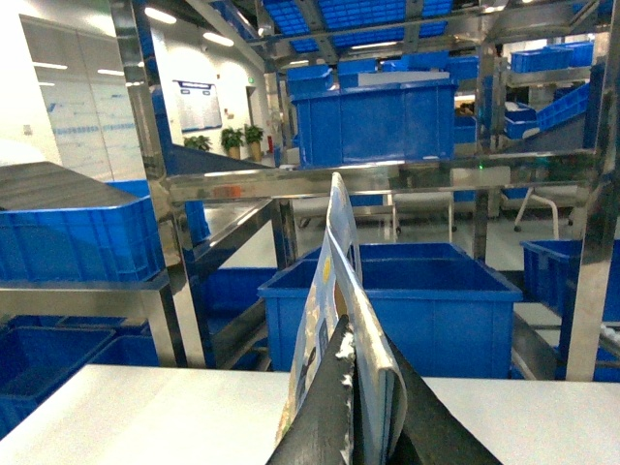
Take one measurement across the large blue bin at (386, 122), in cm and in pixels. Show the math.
True span ≈ 32.6 cm
Opposite edges: (299, 129), (453, 118)
Span in pixels = √((453 - 299)² + (129 - 118)²) = 154 px
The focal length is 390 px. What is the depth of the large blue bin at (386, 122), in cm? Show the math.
Depth = focal length · true span / span in pixels = 390 · 32.6 / 154 = 82.6 cm
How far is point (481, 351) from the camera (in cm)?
67.9
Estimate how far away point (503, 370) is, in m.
0.68
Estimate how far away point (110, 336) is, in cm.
126.7
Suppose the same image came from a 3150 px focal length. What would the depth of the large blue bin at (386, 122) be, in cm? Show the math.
Depth = focal length · true span / span in pixels = 3150 · 32.6 / 154 = 666.8 cm
